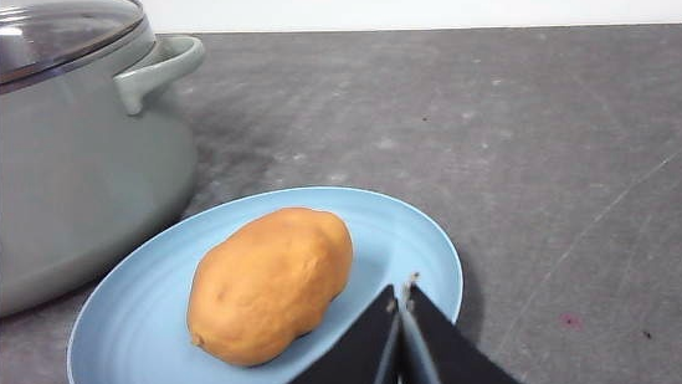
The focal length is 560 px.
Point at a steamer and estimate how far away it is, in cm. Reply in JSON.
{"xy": [70, 194], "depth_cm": 30.5}
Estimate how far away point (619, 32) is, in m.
0.674
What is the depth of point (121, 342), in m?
0.294
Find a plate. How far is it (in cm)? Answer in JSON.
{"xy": [131, 329], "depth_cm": 30.3}
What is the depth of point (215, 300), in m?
0.259
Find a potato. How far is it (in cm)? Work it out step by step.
Location: (268, 283)
Edges: (191, 341), (346, 226)
Apparent span = √((346 - 191)² + (341 - 226)²) = 193 px
Physical span ≈ 9.4 cm
Depth = focal length · physical span / apparent span = 560 · 9.4 / 193 = 27.3 cm
